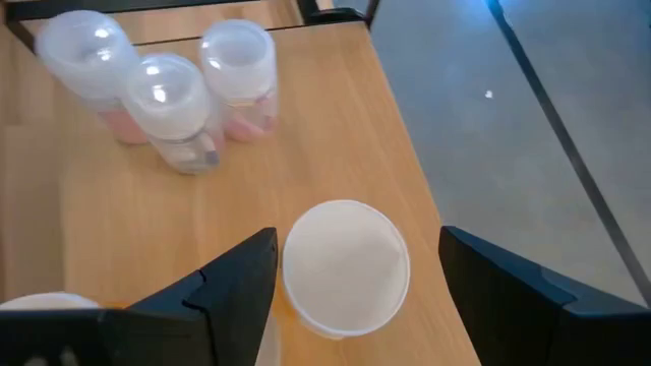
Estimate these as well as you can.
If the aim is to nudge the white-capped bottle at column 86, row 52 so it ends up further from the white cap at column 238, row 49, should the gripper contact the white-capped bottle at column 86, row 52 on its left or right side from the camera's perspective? right
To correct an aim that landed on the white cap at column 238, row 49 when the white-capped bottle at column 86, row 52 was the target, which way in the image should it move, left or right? left
